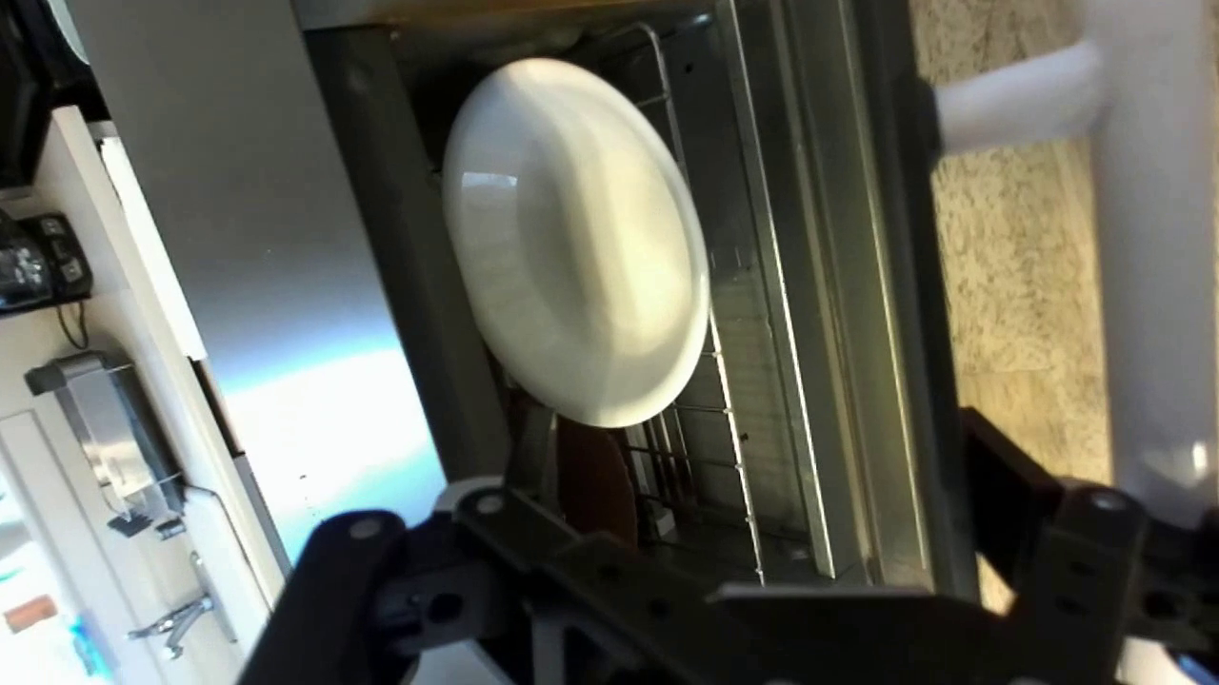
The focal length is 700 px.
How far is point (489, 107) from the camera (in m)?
0.26
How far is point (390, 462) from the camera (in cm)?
21.6
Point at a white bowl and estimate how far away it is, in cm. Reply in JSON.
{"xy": [576, 244], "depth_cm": 29.6}
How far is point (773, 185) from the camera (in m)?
0.28
